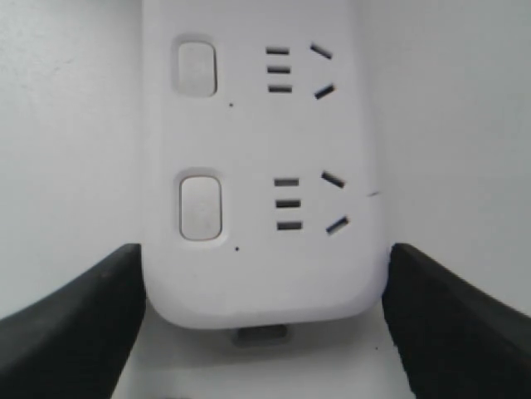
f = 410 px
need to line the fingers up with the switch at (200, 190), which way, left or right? left
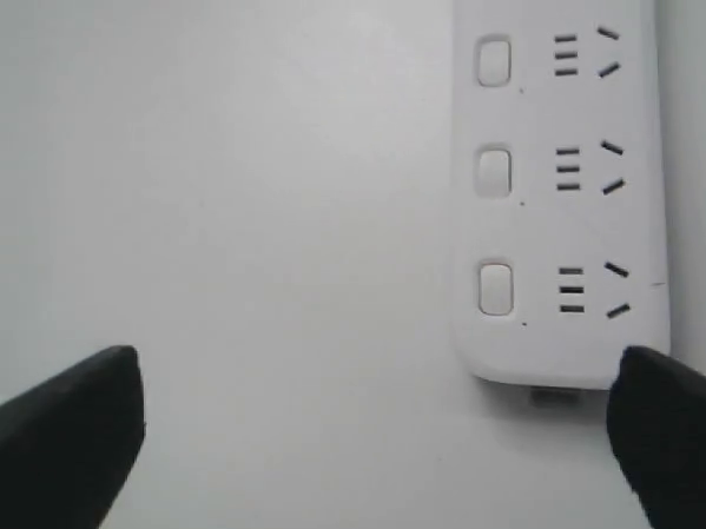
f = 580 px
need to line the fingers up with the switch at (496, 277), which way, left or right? right
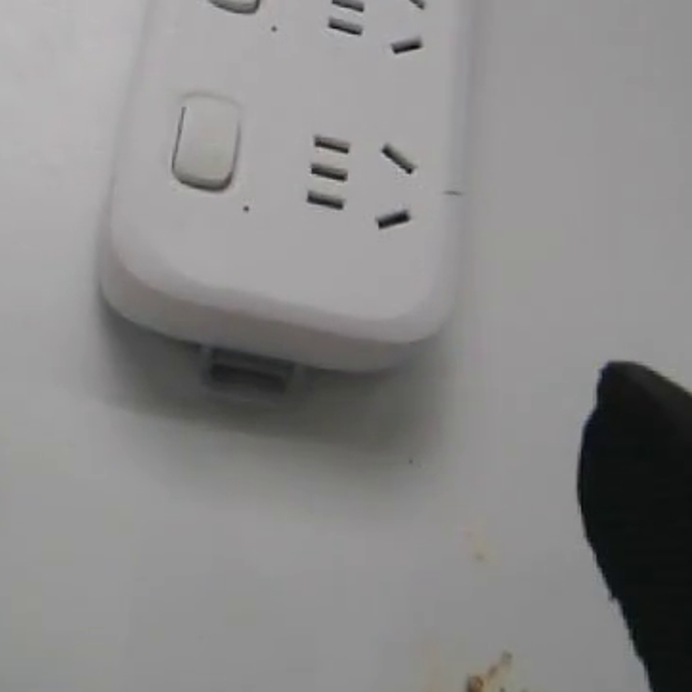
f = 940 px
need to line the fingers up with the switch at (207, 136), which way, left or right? left
